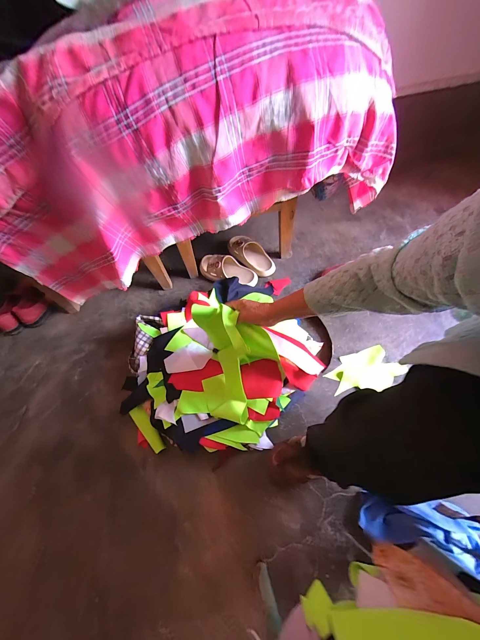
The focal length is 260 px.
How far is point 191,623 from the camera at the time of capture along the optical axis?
1.691 feet

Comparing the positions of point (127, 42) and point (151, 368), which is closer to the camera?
point (127, 42)

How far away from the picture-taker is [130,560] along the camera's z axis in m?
0.563

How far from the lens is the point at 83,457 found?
26.08 inches

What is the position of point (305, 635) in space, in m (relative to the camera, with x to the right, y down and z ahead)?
(0.059, 0.286, 0.231)

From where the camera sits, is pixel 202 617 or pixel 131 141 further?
pixel 202 617

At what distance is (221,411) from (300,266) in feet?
1.905

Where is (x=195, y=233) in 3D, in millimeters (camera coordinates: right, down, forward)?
(-110, -216, 636)

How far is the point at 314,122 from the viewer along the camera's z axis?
456 mm

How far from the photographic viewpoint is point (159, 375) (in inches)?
27.23

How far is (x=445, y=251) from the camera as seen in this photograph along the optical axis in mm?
229

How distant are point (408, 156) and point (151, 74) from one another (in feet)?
3.429

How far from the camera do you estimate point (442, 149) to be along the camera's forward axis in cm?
104.6

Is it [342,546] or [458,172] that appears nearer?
[342,546]

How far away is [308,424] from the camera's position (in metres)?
0.682

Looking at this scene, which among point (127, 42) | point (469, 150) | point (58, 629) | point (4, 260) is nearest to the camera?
point (127, 42)

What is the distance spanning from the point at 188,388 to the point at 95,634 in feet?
1.613

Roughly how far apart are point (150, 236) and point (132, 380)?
17.59 inches

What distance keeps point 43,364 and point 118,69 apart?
799 millimetres

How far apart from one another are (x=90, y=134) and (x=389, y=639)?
0.718 m

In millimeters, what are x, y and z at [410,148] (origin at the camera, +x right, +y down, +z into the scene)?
(667, -669, 996)

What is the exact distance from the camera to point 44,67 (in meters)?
0.411

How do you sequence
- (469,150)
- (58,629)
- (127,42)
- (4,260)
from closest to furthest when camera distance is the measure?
(127,42)
(58,629)
(4,260)
(469,150)
